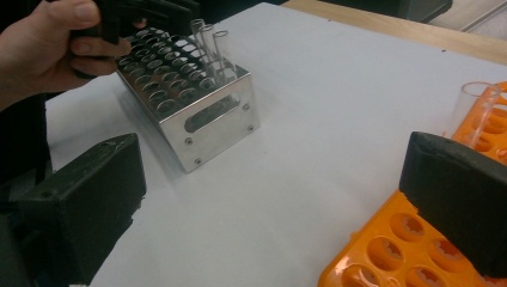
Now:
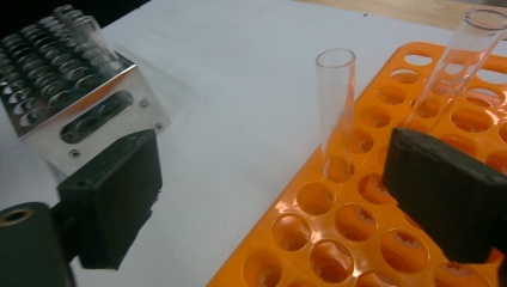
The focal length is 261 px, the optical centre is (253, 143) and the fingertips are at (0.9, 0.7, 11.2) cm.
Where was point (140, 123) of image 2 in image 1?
[239, 123]
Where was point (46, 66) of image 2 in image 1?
[166, 66]
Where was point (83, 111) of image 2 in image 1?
[204, 107]
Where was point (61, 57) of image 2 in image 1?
[179, 60]
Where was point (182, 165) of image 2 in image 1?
[274, 164]
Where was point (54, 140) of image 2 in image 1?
[179, 128]
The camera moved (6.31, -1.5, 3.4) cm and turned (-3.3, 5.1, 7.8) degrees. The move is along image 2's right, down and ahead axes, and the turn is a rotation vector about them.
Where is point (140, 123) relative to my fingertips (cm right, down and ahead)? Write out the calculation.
Same point in image 1: (239, 123)
Lens distortion: small
Without the rotation = (239, 123) rotated by (3.3, -5.1, -7.8) degrees = (212, 111)
Shift in x = 212 - 140 = 72 px
Pixels from centre = 212 - 253 = -41 px
Depth = (focal length · move right - pixels from centre · move ahead) / shift = (261 · 6.31 - (-41) · 3.4) / 72 = (1646.91 - (-139.4)) / 72 = 1786.31 / 72 = 24.8 cm
Right of the camera = (x - centre x) · depth / focal length = (140 - 253) · 24.8 / 261 = -10.7 cm
Down from the camera = (y - centre y) · depth / focal length = (123 - 143) · 24.8 / 261 = -1.9 cm
From the fingertips = (right, down, depth) - fingertips = (-10.7, -1.9, 24.8) - (0.9, 0.7, 11.2) = (-11.6, -2.6, 13.6) cm
Would closing now pinch that exact spot? no
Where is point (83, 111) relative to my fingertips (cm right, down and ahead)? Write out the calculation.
Same point in image 1: (204, 107)
Lens distortion: small
Without the rotation = (204, 107) rotated by (3.3, -5.1, -7.8) degrees = (173, 99)
Shift in x = 173 - 83 = 90 px
Pixels from centre = 173 - 253 = -80 px
Depth = (focal length · move right - pixels from centre · move ahead) / shift = (261 · 6.31 - (-80) · 3.4) / 90 = (1646.91 - (-272)) / 90 = 1918.91 / 90 = 21.3 cm
Right of the camera = (x - centre x) · depth / focal length = (83 - 253) · 21.3 / 261 = -13.9 cm
Down from the camera = (y - centre y) · depth / focal length = (111 - 143) · 21.3 / 261 = -2.6 cm
From the fingertips = (right, down, depth) - fingertips = (-13.9, -2.6, 21.3) - (0.9, 0.7, 11.2) = (-14.8, -3.3, 10.1) cm
Would closing now pinch that exact spot? no
